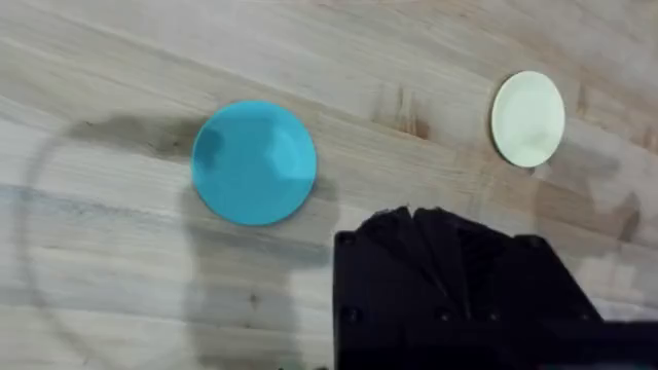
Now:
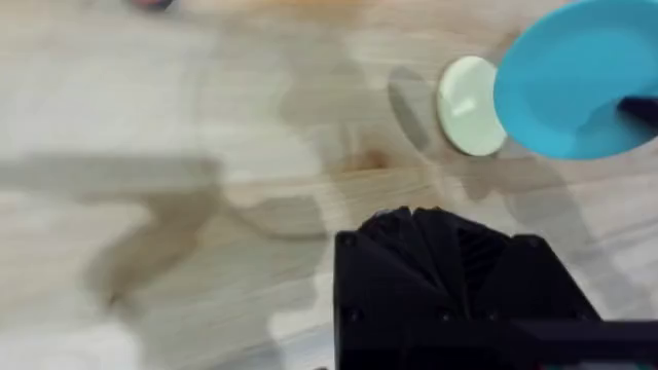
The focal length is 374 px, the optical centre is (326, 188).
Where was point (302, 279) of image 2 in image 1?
[324, 202]
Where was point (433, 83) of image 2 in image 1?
[494, 84]
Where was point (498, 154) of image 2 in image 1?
[534, 169]
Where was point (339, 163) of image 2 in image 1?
[388, 118]
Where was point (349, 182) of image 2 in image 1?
[390, 138]
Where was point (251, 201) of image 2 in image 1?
[305, 119]
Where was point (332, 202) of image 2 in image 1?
[371, 149]
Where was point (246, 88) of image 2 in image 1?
[332, 26]
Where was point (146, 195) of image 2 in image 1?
[227, 80]
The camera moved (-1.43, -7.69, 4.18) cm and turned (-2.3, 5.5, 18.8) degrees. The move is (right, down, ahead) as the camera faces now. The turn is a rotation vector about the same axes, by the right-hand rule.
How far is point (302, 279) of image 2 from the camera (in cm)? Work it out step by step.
Match in image 1: (324, 202)
Lens distortion: small
Without the rotation = (324, 202) rotated by (2.3, -5.5, -18.8) degrees = (291, 193)
Parallax in y = 193 - 279 = -86 px
Pixels from centre = 193 - 188 = 5 px
Depth = (focal length × move down - pixels from centre × move ahead) / parallax = (374 × (-7.69) - 5 × 4.18) / (-86) = (-2876.06 - 20.9) / (-86) = -2896.96 / (-86) = 33.7 cm
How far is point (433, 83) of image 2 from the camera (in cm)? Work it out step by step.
Match in image 1: (494, 84)
Lens distortion: small
Without the rotation = (494, 84) rotated by (2.3, -5.5, -18.8) degrees = (412, 29)
Parallax in y = 29 - 83 = -54 px
Pixels from centre = 29 - 188 = -159 px
Depth = (focal length × move down - pixels from centre × move ahead) / parallax = (374 × (-7.69) - (-159) × 4.18) / (-54) = (-2876.06 - (-664.62)) / (-54) = -2211.44 / (-54) = 41.0 cm
